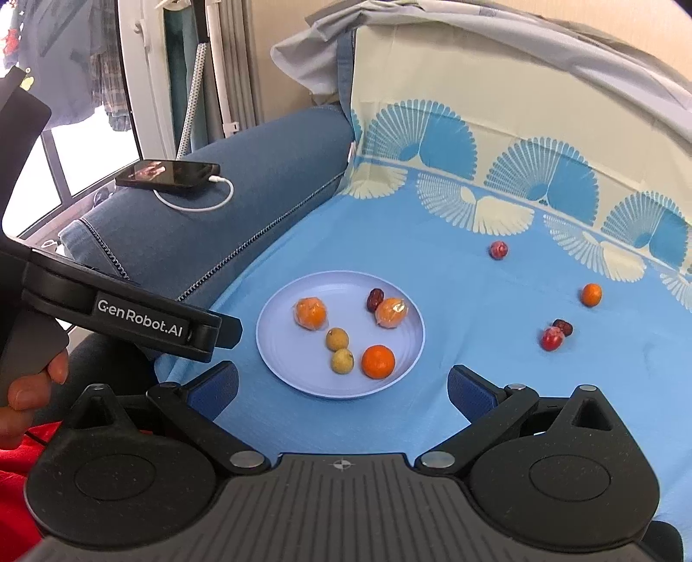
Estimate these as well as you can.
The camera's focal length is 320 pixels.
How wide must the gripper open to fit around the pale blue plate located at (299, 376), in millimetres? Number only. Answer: 194
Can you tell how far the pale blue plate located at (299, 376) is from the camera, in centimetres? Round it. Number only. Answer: 34
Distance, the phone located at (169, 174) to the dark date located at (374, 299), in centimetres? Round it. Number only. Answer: 33
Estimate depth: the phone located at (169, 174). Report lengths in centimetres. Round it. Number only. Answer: 38
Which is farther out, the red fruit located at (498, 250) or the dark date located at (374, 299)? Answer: red fruit
